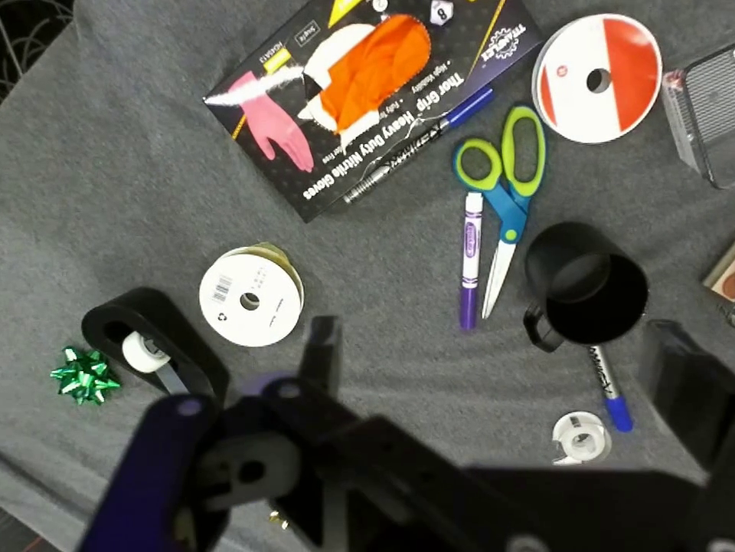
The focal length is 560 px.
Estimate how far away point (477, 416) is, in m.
0.624
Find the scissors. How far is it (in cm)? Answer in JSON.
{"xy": [509, 200], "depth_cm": 51.3}
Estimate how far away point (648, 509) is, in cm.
8.7
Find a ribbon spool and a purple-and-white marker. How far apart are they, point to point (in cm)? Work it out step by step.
Ribbon spool: at (250, 290), depth ~ 55.0 cm
Purple-and-white marker: at (475, 198), depth ~ 51.4 cm
Difference across the image ~ 23.1 cm
Depth difference = 55.0 - 51.4 = 3.6 cm
Distance = sqrt(difference across the image**2 + depth difference**2) = sqrt(23.1**2 + 3.6**2) = 23.4 cm
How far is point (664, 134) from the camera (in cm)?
49.5
